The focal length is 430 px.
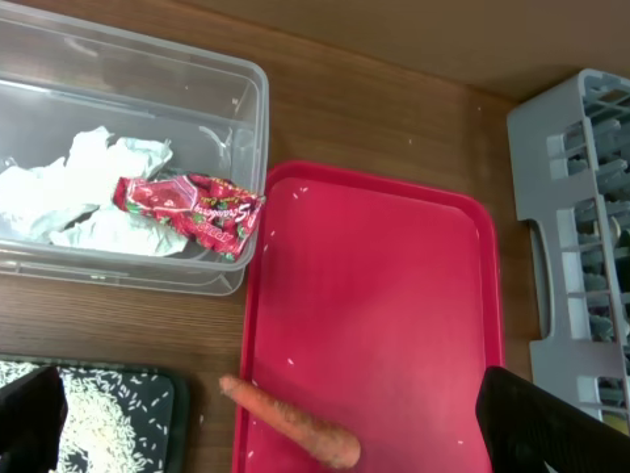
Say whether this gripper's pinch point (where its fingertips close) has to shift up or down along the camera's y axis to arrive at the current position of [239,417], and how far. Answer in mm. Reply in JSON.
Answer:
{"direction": "down", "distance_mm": 132}

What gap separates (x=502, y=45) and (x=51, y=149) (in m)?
0.511

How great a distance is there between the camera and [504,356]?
0.514 metres

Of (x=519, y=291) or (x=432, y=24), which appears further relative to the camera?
(x=519, y=291)

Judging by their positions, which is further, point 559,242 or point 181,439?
point 559,242

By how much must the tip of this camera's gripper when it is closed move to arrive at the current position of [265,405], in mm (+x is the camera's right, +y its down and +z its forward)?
(-34, 115, 277)

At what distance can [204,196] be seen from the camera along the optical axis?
34.5 cm

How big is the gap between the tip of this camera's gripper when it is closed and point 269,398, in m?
0.305

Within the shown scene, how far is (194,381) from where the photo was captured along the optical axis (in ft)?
1.262

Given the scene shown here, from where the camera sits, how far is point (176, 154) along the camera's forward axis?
0.425 m

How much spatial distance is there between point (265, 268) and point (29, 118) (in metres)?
0.271

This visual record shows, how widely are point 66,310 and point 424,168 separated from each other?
42.6 cm

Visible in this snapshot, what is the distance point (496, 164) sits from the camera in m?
0.585

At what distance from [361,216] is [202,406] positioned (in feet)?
0.851

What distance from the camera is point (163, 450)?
35.8 centimetres

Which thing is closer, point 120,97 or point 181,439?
point 181,439

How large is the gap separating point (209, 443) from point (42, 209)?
0.251m

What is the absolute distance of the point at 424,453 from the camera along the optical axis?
44.8 cm

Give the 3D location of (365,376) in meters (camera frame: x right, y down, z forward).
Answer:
(0.051, 0.144, 0.445)

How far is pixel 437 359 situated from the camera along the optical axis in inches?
18.92

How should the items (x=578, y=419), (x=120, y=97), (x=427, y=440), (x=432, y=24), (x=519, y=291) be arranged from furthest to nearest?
(x=519, y=291)
(x=432, y=24)
(x=427, y=440)
(x=120, y=97)
(x=578, y=419)

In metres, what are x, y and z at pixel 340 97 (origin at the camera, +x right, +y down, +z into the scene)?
(0.030, -0.168, 0.521)

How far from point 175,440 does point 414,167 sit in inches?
15.67

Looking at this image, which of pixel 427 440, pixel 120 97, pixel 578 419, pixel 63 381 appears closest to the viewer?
pixel 578 419

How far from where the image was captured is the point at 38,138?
38.0cm

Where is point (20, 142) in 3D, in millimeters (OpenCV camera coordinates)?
(-277, -88, 374)

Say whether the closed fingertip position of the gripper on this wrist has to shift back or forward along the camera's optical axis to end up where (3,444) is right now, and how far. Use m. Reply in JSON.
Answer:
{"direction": "back", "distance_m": 0.025}
